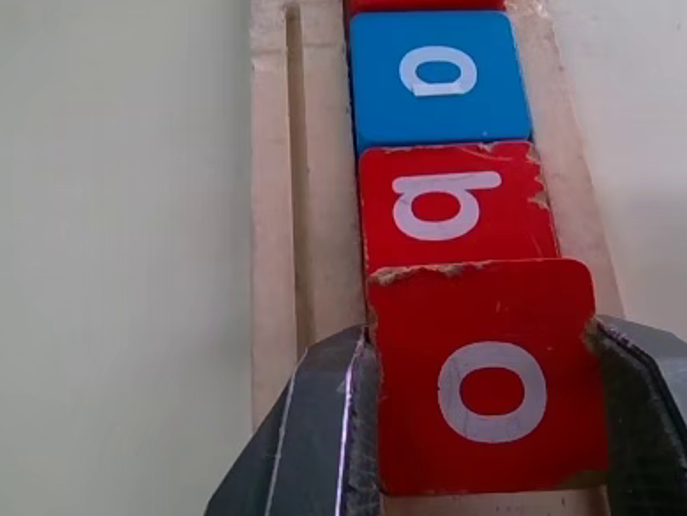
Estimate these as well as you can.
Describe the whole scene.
A dark gripper holds a worn red tile marked with a white letter o. Below it, more red and blue tiles with white letters sit in a row in a long, pale wooden holder. The holder rests on a plain, light-coloured surface.
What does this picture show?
It shows a gripper holding a red letter tile over a wooden holder with a row of red and blue letter tiles.
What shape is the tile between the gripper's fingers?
It is roughly square with rounded corners.
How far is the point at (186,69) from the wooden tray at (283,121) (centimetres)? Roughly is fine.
They're about 3 cm apart.
